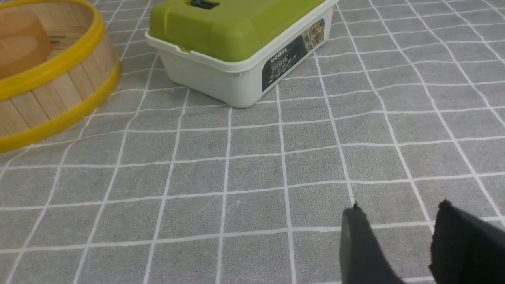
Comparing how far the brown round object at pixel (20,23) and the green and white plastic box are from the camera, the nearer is the green and white plastic box.
